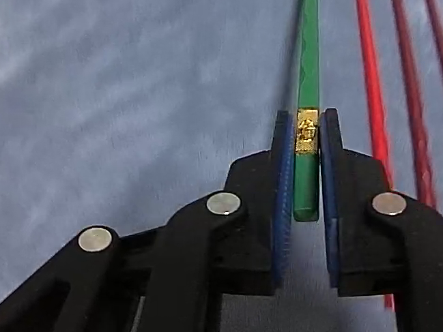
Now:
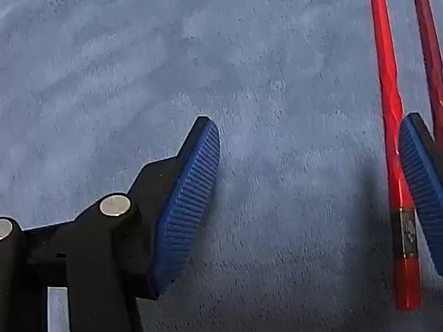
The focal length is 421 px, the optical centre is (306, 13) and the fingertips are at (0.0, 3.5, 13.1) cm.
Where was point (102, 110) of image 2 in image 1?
[131, 148]
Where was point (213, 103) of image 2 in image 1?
[230, 142]
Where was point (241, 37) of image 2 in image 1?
[251, 82]
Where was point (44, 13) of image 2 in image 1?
[66, 55]
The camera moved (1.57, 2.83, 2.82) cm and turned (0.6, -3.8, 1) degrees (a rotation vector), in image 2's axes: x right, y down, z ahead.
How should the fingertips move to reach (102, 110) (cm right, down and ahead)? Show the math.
In image 1: (131, 148)
Lens distortion: large, but it has little effect on this depth
With the camera's turn undone = (131, 148) rotated by (-0.6, 3.8, -1) degrees = (165, 152)
Parallax in x = 165 - 102 = 63 px
Pixels from centre = 165 - 306 = -141 px
Depth = (focal length * move right - pixels from centre * move ahead) / parallax = (421 * 1.57 - (-141) * 2.82) / 63 = (660.97 - (-397.62)) / 63 = 1058.59 / 63 = 16.8 cm
Right of the camera ≈ -9.1 cm
Down from the camera ≈ 4.3 cm
From the fingertips = (right, down, depth) - fingertips = (-9.1, 4.3, 16.8) - (0.0, 3.5, 13.1) = (-9.1, 0.8, 3.7) cm
Would closing now pinch that exact spot? no
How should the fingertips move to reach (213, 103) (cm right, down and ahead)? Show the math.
In image 1: (230, 142)
Lens distortion: small
With the camera's turn undone = (230, 142) rotated by (-0.6, 3.8, -1) degrees = (261, 147)
Parallax in x = 261 - 213 = 48 px
Pixels from centre = 261 - 306 = -45 px
Depth = (focal length * move right - pixels from centre * move ahead) / parallax = (421 * 1.57 - (-45) * 2.82) / 48 = (660.97 - (-126.9)) / 48 = 787.87 / 48 = 16.4 cm
Right of the camera ≈ -3.7 cm
Down from the camera ≈ 3.7 cm
From the fingertips = (right, down, depth) - fingertips = (-3.7, 3.7, 16.4) - (0.0, 3.5, 13.1) = (-3.7, 0.2, 3.3) cm
Would closing now pinch that exact spot? no
